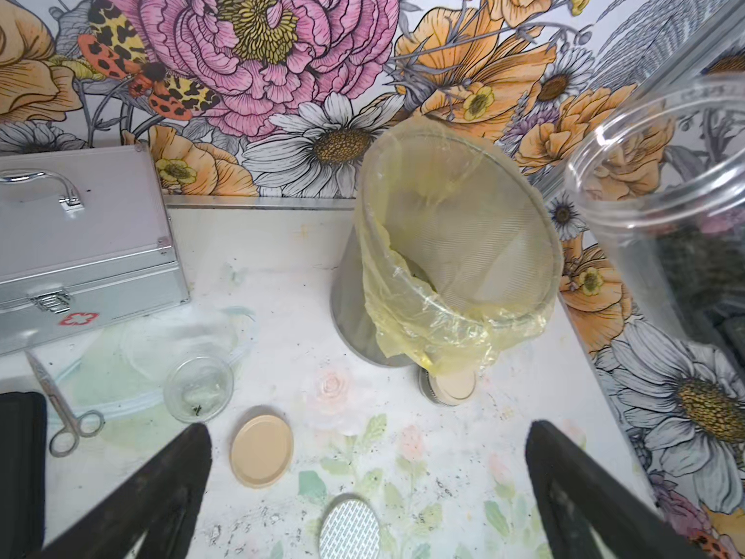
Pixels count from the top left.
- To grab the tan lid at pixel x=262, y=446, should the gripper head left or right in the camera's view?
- Left.
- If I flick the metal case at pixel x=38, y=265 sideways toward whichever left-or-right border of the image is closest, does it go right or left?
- Left.
